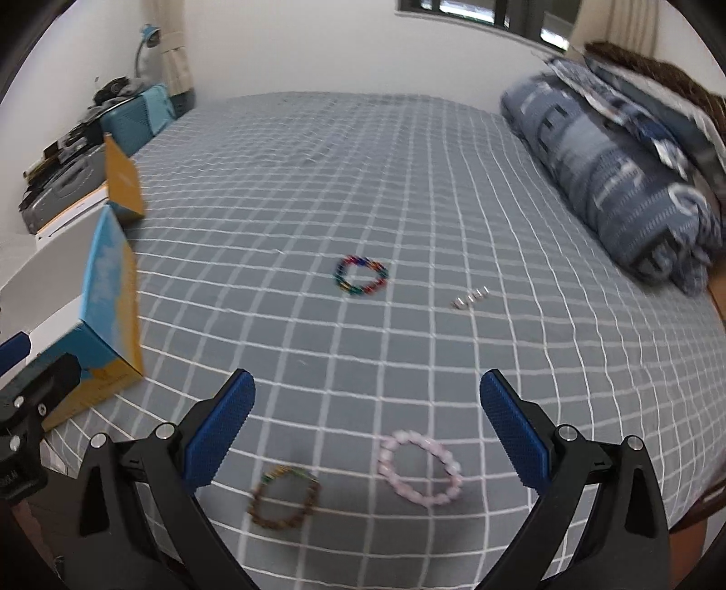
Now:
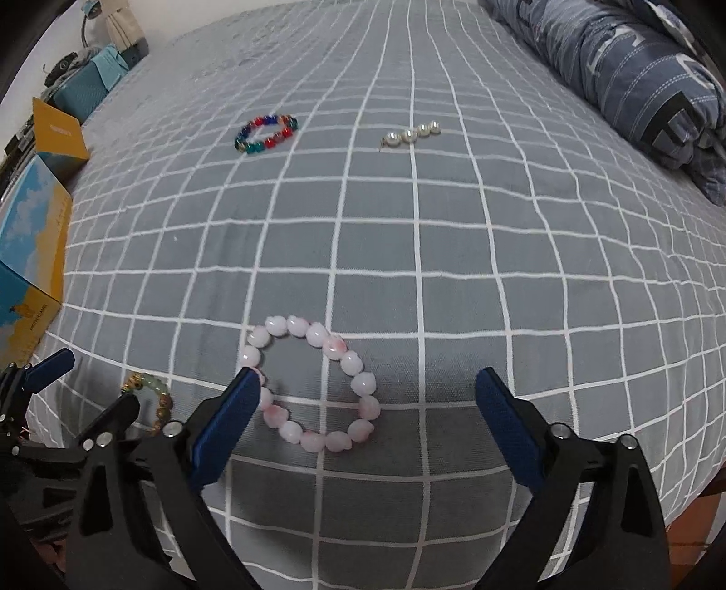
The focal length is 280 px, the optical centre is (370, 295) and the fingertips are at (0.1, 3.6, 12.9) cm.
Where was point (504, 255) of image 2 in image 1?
[525, 391]
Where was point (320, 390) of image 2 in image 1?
[427, 473]
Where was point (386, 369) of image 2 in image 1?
[464, 459]
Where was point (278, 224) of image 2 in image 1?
[391, 366]
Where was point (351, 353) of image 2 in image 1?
[447, 452]
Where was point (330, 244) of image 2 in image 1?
[427, 384]
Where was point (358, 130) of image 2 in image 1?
[434, 289]
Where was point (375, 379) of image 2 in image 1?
[460, 464]
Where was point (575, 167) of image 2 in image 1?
[574, 316]
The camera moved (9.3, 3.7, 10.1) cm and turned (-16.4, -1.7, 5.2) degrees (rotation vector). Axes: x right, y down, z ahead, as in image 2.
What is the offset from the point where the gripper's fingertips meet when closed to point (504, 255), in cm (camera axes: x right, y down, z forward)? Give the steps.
In image 1: (525, 391)
Lens distortion: too large to triangulate
Depth by eye ≈ 16.2 cm
Right of the camera ≈ 8.5 cm
Down from the camera ≈ -2.6 cm
Offset = (right, down, depth) − fingertips = (8.5, -2.6, 16.2) − (0.1, 3.6, 12.9) = (8.4, -6.2, 3.3) cm
Between the fingers? no
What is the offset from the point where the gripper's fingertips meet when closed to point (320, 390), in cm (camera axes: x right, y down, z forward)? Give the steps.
In image 1: (427, 473)
Lens distortion: too large to triangulate
Depth by eye ≈ 13.5 cm
Right of the camera ≈ -2.5 cm
Down from the camera ≈ 4.8 cm
Offset = (right, down, depth) − fingertips = (-2.5, 4.8, 13.5) − (0.1, 3.6, 12.9) = (-2.6, 1.2, 0.6) cm
Between the fingers? maybe
